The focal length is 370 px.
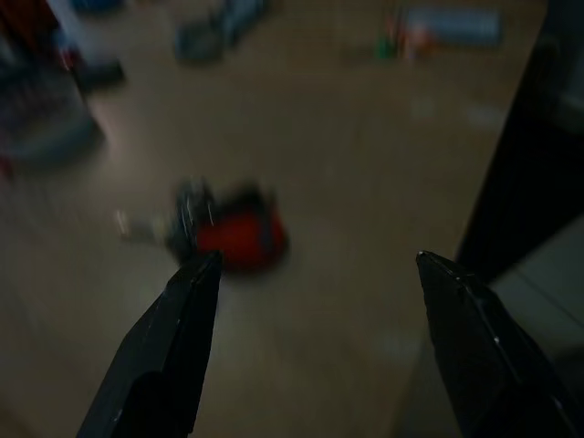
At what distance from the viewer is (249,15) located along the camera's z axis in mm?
377

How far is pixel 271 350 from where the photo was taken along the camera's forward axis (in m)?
0.17

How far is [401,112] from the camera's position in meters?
0.28

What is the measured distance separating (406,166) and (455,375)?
0.609ft

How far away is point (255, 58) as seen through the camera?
339mm

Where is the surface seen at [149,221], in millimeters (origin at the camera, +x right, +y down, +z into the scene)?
(-93, 0, 232)

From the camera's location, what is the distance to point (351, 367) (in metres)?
0.17

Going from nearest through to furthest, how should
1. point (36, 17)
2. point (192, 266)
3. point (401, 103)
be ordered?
point (192, 266), point (401, 103), point (36, 17)

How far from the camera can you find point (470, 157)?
0.812 feet

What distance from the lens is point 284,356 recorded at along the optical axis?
170 millimetres

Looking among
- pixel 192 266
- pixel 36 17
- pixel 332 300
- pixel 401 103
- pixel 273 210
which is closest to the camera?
pixel 192 266

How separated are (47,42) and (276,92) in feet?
0.88

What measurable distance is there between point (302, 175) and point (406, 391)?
146 mm

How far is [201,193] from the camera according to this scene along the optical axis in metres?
0.22

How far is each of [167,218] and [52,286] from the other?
0.08 metres

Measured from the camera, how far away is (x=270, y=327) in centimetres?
18.1

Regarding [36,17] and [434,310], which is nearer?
[434,310]

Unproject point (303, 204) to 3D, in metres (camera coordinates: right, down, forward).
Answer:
(0.006, -0.010, 0.232)

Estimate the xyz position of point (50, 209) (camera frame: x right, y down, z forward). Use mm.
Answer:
(-167, -8, 245)

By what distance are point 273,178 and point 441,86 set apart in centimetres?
16.7

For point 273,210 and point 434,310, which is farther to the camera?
point 273,210

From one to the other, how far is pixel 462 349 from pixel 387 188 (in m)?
0.17

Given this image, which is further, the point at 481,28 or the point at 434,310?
the point at 481,28
